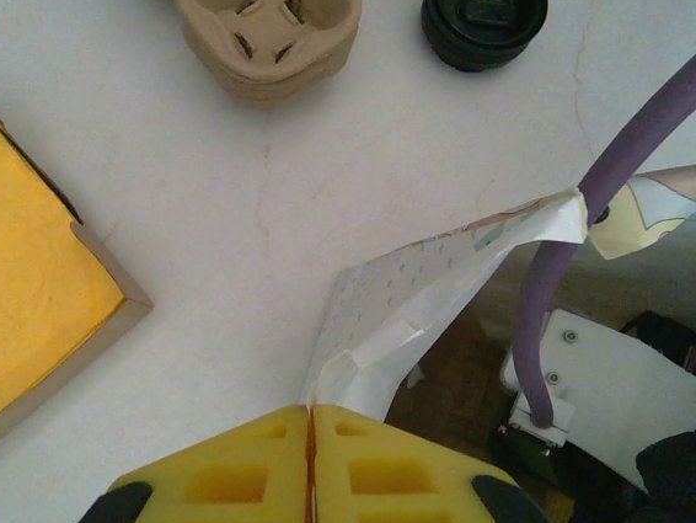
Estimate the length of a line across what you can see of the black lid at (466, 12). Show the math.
Physical size ~ 9.2 cm
Opposite edges: (422, 12), (546, 12)
Apparent size = 546 - 422 = 124 px
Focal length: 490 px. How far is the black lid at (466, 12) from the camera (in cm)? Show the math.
Depth = focal length * physical size / apparent size = 490 * 9.2 / 124 = 36.4 cm
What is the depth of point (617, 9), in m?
0.413
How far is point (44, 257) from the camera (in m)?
0.317
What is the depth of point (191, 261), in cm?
34.7
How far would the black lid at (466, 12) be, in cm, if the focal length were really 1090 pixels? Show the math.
Depth = focal length * physical size / apparent size = 1090 * 9.2 / 124 = 80.9 cm
